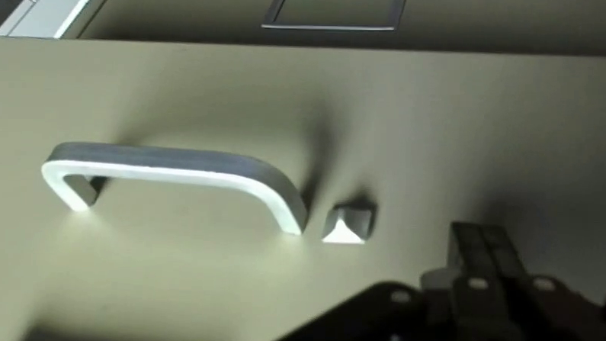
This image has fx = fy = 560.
### Is the spot at 3,209 less than 430 mm away from where the picture was taken?
yes

### Could you estimate how far the spot at 315,331 is from the camera in millimetres?
106 mm

### For this image, determine the depth of the spot at 271,231. Give it in millimetres.
260 mm

### Measure the spot at 315,331 to the spot at 355,281, straight line. Give it in millimetres.
128 mm

